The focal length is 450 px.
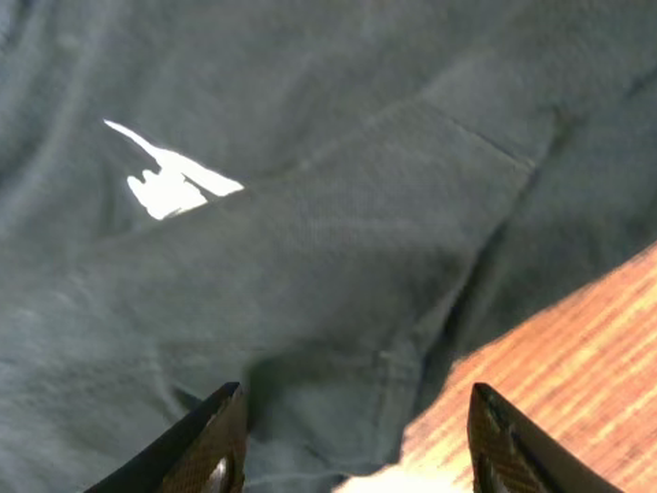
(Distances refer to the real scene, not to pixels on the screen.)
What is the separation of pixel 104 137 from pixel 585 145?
0.126 meters

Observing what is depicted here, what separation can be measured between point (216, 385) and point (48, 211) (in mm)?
70

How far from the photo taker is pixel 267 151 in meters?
0.116

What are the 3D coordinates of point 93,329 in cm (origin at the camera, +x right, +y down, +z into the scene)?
(-6.7, 2.4, 13.2)

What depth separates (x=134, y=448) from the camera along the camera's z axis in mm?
132

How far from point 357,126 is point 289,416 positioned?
0.077 meters

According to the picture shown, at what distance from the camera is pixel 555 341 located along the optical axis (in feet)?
0.352

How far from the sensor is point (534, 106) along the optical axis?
0.335 feet

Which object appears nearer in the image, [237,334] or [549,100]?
[549,100]

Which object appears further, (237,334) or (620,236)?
(237,334)

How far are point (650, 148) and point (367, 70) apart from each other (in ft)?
0.229

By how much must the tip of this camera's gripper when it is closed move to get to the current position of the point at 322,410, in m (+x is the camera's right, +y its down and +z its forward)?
(-0.007, 0.009, 0.021)

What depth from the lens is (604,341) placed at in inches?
4.13

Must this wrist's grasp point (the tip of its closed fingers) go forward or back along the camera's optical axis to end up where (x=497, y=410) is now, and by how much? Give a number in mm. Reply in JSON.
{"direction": "back", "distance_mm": 19}

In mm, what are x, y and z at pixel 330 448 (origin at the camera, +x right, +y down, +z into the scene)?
(1, 53, 117)

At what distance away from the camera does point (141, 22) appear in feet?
0.404

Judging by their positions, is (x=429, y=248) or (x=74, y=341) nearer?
(x=429, y=248)

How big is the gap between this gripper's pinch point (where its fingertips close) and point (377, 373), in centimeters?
1.9

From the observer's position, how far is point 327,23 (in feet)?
0.367

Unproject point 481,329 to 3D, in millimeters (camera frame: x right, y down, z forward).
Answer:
(38, 21, 109)

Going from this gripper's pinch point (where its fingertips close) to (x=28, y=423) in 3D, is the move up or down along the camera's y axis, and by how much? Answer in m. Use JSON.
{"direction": "down", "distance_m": 0.019}

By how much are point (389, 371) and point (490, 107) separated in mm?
70

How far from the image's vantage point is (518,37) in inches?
4.03

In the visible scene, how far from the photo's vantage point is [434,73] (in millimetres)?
107
